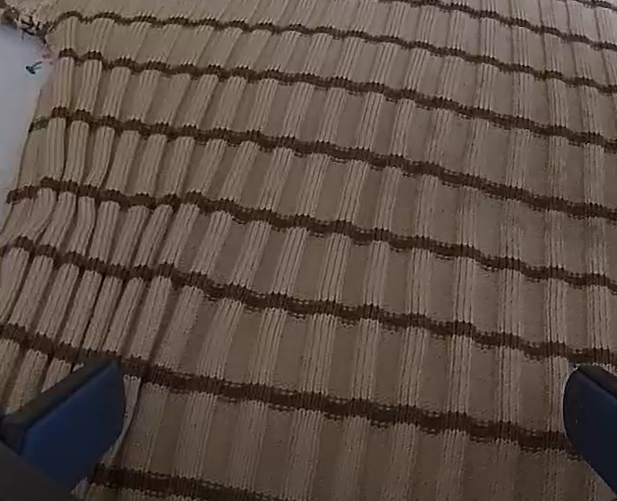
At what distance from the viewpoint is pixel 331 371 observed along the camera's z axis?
0.548 ft

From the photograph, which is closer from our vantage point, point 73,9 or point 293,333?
point 293,333

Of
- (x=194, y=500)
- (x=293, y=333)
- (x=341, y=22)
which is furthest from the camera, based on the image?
(x=341, y=22)

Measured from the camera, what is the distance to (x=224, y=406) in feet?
0.53

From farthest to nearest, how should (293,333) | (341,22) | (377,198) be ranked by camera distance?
(341,22) → (377,198) → (293,333)

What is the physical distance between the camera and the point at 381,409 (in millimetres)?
161

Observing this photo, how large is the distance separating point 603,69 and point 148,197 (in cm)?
16.3

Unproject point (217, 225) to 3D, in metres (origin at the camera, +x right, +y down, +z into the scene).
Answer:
(-0.025, -0.007, 0.191)

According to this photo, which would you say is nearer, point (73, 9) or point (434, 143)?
point (434, 143)

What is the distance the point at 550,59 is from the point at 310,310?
13.0 cm

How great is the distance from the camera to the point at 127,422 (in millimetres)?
159

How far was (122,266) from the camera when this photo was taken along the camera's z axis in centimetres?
18.3

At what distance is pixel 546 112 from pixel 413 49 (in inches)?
1.98

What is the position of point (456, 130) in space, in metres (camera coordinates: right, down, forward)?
(0.046, -0.037, 0.211)

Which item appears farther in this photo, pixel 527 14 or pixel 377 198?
pixel 527 14

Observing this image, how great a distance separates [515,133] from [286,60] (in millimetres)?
79

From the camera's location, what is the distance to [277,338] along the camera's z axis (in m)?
0.17

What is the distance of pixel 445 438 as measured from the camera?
15.7 centimetres

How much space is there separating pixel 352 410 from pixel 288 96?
4.13 inches

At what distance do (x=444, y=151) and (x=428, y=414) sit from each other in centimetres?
8.3

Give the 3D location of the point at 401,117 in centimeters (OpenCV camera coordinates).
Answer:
(2.9, -4.1, 21.1)

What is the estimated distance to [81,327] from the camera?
0.17 m

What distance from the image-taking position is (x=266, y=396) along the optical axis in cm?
16.3
